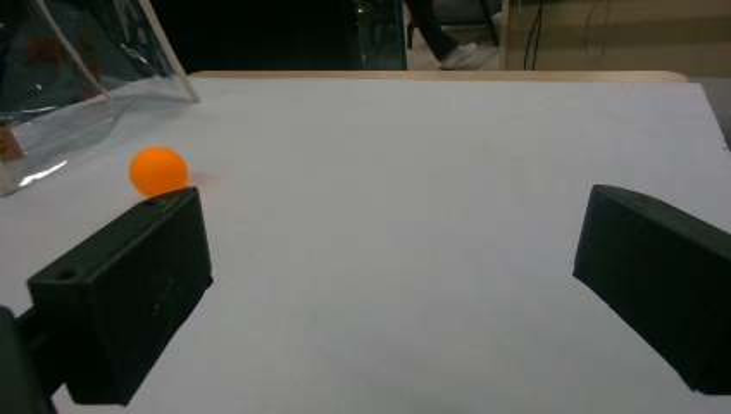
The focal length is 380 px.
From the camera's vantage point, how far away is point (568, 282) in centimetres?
17.0

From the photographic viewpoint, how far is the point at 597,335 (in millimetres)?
147

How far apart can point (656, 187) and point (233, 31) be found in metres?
1.350

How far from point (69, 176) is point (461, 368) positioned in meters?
0.400

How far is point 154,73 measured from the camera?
0.500 metres

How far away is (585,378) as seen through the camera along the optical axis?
0.438 ft

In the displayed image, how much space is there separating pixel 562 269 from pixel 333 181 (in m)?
0.161

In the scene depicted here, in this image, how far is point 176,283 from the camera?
2.88 inches

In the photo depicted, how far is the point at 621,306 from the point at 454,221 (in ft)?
0.466

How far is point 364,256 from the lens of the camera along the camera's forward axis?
206 millimetres

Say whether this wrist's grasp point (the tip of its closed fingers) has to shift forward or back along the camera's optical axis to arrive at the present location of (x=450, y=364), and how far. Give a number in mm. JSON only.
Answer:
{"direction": "forward", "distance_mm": 34}

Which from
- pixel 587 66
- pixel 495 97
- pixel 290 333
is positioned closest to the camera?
pixel 290 333

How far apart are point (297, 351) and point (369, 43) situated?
1.925m

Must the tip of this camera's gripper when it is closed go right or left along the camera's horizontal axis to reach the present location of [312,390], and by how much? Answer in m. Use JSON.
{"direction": "left", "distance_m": 0.029}

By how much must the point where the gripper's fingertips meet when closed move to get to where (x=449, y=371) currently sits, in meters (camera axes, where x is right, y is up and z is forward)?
(0.024, -0.057, 0.031)

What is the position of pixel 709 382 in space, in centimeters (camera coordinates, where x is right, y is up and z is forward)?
(5.7, -2.9, 6.2)

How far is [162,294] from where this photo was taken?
0.227ft

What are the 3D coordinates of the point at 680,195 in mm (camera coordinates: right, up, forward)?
(176, 6, 207)

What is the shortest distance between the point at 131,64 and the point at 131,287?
21.92 inches

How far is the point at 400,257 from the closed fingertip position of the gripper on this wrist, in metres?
0.091

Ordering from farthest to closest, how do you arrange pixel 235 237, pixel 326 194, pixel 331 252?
pixel 326 194 > pixel 235 237 > pixel 331 252

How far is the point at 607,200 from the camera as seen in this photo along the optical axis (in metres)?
0.079

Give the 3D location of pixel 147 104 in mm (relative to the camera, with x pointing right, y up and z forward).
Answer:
(-316, 149, 541)

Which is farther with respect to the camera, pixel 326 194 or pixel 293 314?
pixel 326 194

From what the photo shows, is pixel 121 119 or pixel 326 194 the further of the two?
pixel 121 119

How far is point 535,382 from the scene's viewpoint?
135 mm

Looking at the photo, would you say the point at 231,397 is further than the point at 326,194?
No
